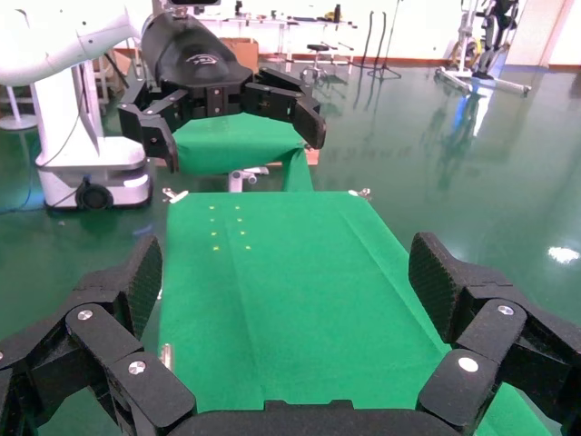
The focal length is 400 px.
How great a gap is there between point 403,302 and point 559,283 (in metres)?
1.348

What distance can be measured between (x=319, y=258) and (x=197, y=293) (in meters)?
0.284

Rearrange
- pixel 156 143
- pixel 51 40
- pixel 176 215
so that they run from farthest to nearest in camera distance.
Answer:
pixel 176 215 > pixel 51 40 > pixel 156 143

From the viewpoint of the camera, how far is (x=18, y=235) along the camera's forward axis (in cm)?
170.7

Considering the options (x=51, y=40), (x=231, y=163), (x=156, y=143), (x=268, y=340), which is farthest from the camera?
(x=231, y=163)

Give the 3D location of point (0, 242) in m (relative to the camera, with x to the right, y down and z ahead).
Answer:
(-1.292, 0.107, 1.656)

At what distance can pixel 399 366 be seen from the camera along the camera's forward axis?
661 mm

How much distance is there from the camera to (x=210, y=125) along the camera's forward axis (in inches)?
62.66

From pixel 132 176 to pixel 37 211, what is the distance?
0.497 meters

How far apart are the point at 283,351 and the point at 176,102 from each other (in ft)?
1.634

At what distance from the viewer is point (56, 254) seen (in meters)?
1.629

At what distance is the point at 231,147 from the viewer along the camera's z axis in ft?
4.806

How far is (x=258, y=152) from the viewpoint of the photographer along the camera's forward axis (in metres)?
1.496

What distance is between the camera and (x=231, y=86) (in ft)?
1.019

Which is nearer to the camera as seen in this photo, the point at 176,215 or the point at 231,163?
the point at 176,215

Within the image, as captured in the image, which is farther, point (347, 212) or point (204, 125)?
point (204, 125)

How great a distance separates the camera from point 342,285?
0.822 metres

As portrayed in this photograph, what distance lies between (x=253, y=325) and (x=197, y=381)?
147 mm

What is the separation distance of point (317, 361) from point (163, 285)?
337 mm

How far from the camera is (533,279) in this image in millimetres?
1776

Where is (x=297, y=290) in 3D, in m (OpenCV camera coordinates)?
(0.012, 0.146, 0.803)

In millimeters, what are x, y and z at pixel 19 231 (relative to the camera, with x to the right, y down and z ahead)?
(-1256, 61, 1733)

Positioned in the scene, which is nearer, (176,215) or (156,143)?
(156,143)
